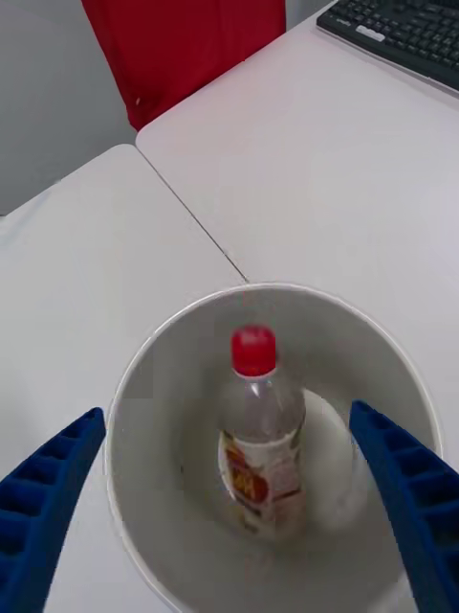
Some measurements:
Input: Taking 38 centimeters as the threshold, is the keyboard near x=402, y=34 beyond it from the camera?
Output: Yes
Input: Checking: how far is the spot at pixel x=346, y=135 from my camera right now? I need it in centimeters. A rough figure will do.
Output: Approximately 60 centimeters
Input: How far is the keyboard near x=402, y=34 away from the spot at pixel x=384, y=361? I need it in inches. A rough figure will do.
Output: Approximately 26 inches
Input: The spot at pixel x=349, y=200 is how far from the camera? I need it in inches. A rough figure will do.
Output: Approximately 22 inches
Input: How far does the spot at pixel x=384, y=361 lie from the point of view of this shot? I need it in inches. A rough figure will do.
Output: Approximately 10 inches
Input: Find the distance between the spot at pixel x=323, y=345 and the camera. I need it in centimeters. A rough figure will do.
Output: Approximately 32 centimeters
